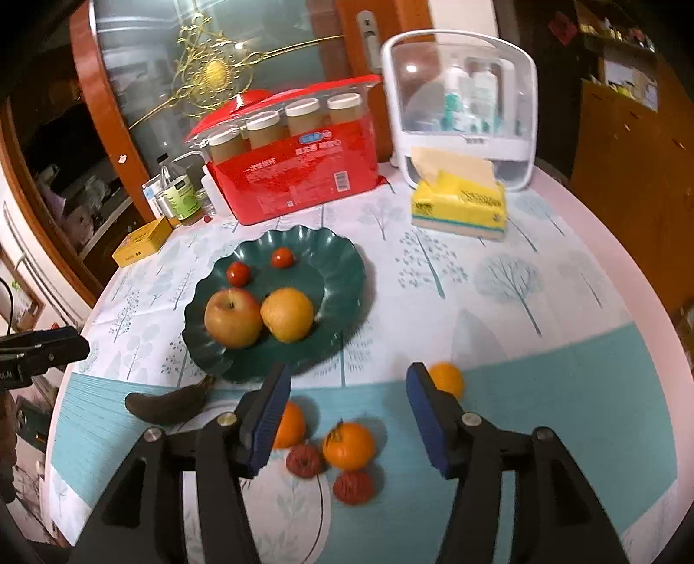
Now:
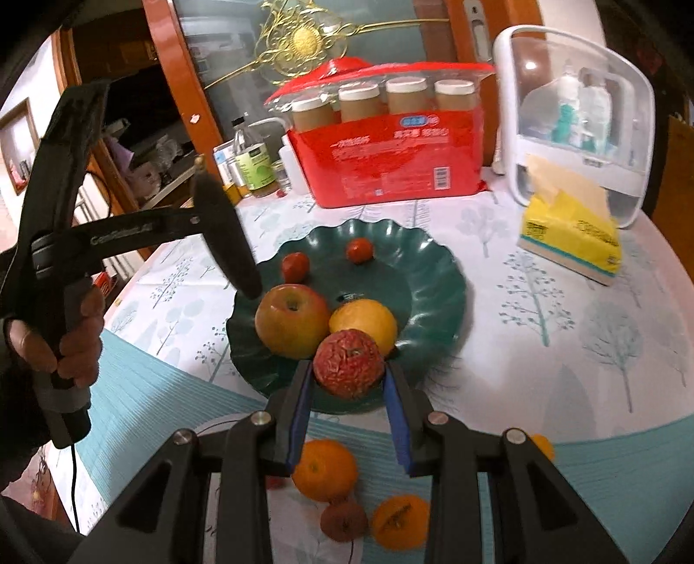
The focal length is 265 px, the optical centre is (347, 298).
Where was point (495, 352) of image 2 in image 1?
[397, 310]
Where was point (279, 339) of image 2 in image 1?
[225, 331]
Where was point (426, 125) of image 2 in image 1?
[321, 139]
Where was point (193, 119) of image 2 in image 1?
[121, 160]
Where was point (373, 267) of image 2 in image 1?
[291, 267]
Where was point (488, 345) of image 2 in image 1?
[390, 306]
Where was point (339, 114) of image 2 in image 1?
[248, 141]
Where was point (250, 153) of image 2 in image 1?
[176, 186]
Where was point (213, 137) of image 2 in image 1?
[140, 174]
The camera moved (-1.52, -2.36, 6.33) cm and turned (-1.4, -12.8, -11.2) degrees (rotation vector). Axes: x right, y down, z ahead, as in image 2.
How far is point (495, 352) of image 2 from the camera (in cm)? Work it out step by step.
Same point in image 1: (397, 310)
Lens distortion: too large to triangulate
Estimated depth ≈ 19.8 cm
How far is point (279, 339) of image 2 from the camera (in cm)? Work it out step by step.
Same point in image 1: (225, 331)
Lens distortion: too large to triangulate
Estimated depth ≈ 20.1 cm
